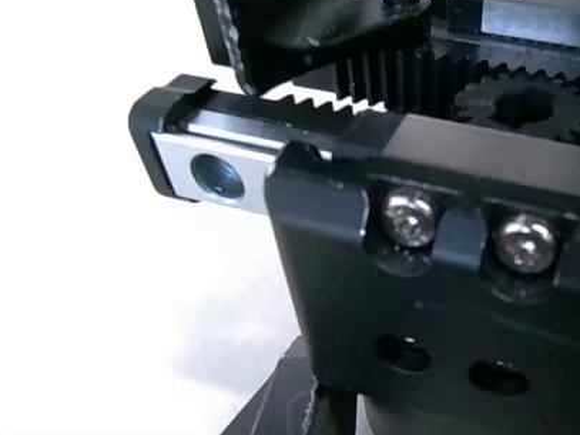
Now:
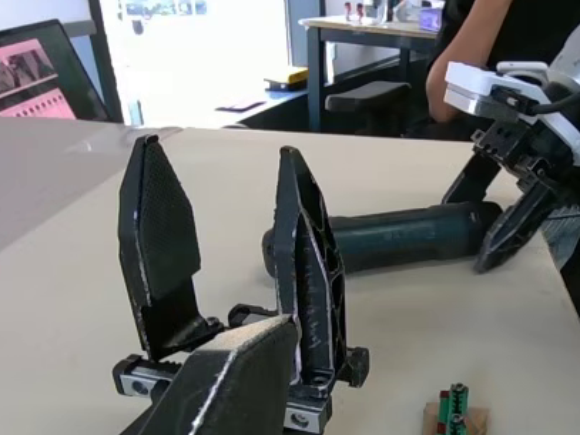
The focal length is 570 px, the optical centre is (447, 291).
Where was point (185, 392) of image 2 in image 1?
on the gripper
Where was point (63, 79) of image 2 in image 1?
out of view
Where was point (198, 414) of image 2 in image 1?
on the gripper
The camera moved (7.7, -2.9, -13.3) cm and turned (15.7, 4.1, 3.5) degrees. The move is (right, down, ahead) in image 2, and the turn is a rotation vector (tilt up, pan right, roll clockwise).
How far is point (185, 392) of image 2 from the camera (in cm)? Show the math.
Match in image 1: it moves with the camera, so can't triangulate
Depth by eye ~ 7.0 cm
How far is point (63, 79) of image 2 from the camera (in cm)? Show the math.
Match in image 1: out of view, so can't triangulate
Depth by eye ~ 85.1 cm
